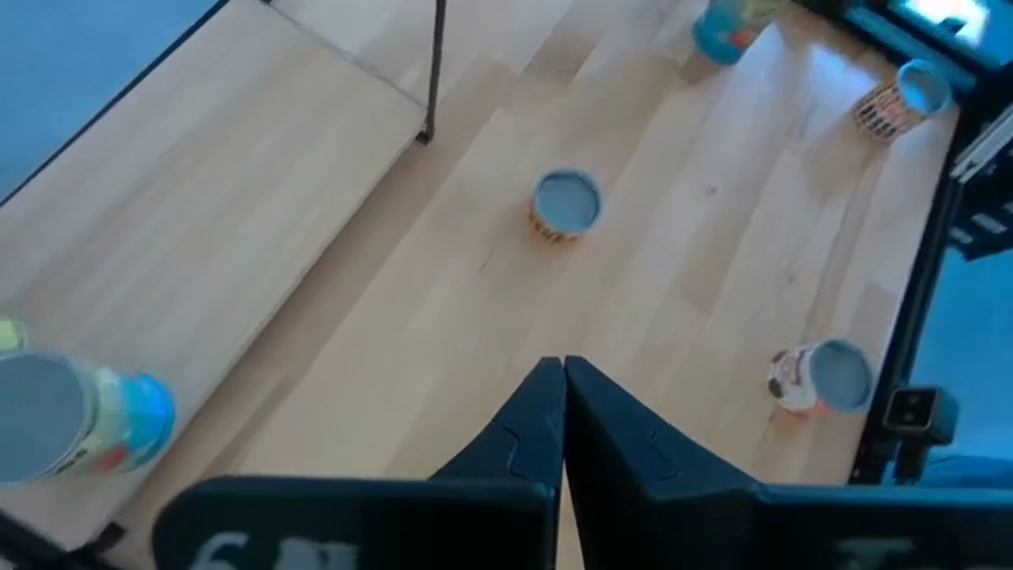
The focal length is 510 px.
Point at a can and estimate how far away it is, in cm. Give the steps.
Position in the image: (86, 417)
Edges: (87, 361), (87, 474)
Size in pixels = 474 - 361 = 113 px
Actual size ≈ 6.2 cm
Depth = focal length * actual size / size in pixels = 510 * 6.2 / 113 = 28.0 cm
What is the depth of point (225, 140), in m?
0.406
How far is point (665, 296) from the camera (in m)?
0.492
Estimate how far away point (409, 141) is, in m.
0.440
